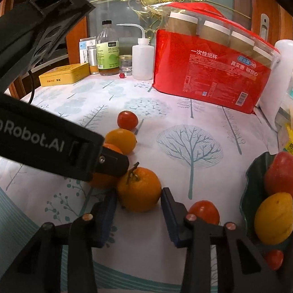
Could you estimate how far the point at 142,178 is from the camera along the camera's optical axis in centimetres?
10.6

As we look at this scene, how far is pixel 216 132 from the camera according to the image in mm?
217

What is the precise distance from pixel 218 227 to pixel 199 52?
0.274 metres

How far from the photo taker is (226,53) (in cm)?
19.0

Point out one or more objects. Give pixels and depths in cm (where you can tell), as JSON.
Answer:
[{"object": "red apple", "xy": [284, 174]}, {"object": "dark green fruit dish", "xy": [251, 180], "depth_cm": 12.0}, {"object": "stemmed mandarin", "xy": [139, 188], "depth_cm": 10.2}, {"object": "lemon", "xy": [273, 216]}]

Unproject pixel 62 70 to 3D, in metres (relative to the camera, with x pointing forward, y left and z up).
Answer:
(0.336, 0.266, 0.253)

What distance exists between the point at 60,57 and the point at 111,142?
157.6 centimetres

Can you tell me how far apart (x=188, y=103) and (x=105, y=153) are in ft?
0.790

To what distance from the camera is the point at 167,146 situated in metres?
0.182

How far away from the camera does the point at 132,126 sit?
19.2 centimetres

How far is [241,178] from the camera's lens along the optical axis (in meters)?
0.151

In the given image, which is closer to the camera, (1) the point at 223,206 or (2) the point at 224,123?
(1) the point at 223,206

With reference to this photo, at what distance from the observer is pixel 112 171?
0.103 meters

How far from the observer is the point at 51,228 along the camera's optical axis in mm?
55

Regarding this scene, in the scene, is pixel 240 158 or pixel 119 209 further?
pixel 240 158

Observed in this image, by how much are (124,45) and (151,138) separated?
37.8 centimetres

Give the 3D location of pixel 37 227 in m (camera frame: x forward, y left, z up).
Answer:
(0.089, 0.112, -0.082)

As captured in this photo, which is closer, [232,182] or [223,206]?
[223,206]
